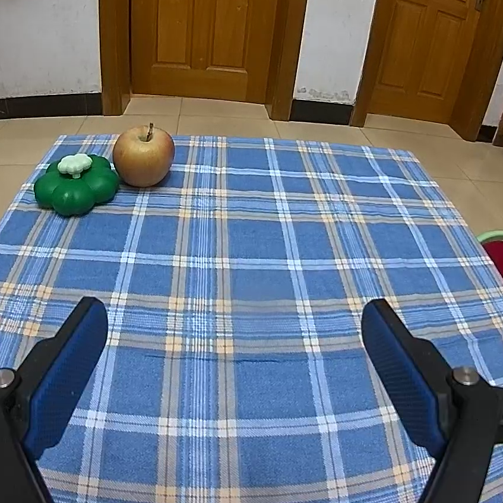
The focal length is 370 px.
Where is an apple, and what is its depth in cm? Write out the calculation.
Location: (144, 152)
Edges: (113, 165), (174, 147)
Apparent span = √((174 − 113)² + (165 − 147)²) = 64 px
Physical span ≈ 6.9 cm
Distance from the camera = focal length × physical span / apparent span = 370 × 6.9 / 64 = 39.9 cm
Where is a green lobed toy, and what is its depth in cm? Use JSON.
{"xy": [71, 195], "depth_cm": 34.4}
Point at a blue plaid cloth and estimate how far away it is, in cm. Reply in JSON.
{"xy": [236, 439], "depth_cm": 19.6}
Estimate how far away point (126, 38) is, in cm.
172.9
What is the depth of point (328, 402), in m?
0.221
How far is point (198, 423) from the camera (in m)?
0.203
